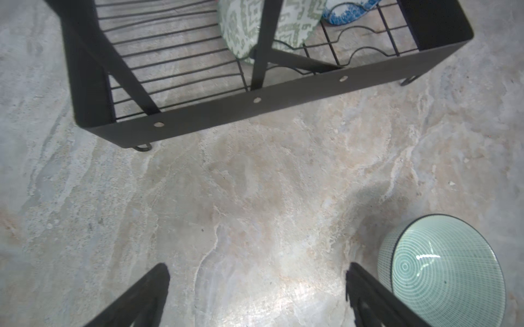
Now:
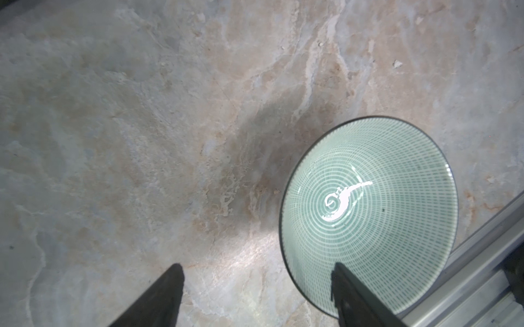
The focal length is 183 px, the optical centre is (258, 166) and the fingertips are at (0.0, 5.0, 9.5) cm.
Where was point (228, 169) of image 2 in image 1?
[335, 221]
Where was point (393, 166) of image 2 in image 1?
[454, 250]
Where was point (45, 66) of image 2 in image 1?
[253, 137]
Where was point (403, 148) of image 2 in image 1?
[464, 240]
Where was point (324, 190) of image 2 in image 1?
[400, 254]
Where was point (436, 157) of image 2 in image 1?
[488, 251]
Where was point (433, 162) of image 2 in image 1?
[486, 254]
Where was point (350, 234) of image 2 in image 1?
[418, 294]
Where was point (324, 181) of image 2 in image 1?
[401, 248]
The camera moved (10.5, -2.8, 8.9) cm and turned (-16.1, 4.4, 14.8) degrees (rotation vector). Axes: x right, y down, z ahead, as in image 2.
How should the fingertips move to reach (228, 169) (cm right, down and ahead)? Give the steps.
In image 1: (335, 221)
Lens distortion: small
Without the rotation = (335, 221) rotated by (16.1, -4.4, -14.8) degrees = (321, 149)
Parallax in x = 321 - 228 = 93 px
Pixels from centre = 321 - 258 = 63 px
Depth = (focal length * move right - pixels from centre * move ahead) / parallax = (183 * 10.5 - 63 * 8.9) / 93 = (1921.5 - 560.7) / 93 = 1360.8 / 93 = 14.6 cm
Right of the camera = (x - centre x) * depth / focal length = (228 - 258) * 14.6 / 183 = -2.4 cm
Down from the camera = (y - centre y) * depth / focal length = (169 - 166) * 14.6 / 183 = 0.2 cm
Offset = (right, down, depth) - fingertips = (-2.4, 0.2, 14.6) - (0.0, 5.0, 9.5) = (-2.4, -4.8, 5.1) cm
Between the fingers? no
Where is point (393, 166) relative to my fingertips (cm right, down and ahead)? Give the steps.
In image 1: (454, 250)
Lens distortion: small
Without the rotation = (454, 250) rotated by (16.1, -4.4, -14.8) degrees = (425, 147)
Parallax in x = 425 - 393 = 32 px
Pixels from centre = 425 - 258 = 167 px
Depth = (focal length * move right - pixels from centre * move ahead) / parallax = (183 * 10.5 - 167 * 8.9) / 32 = (1921.5 - 1486.3) / 32 = 435.2 / 32 = 13.6 cm
Right of the camera = (x - centre x) * depth / focal length = (393 - 258) * 13.6 / 183 = 10.0 cm
Down from the camera = (y - centre y) * depth / focal length = (166 - 166) * 13.6 / 183 = 0.0 cm
Offset = (right, down, depth) - fingertips = (10.0, 0.0, 13.6) - (0.0, 5.0, 9.5) = (10.0, -5.0, 4.1) cm
Between the fingers? no
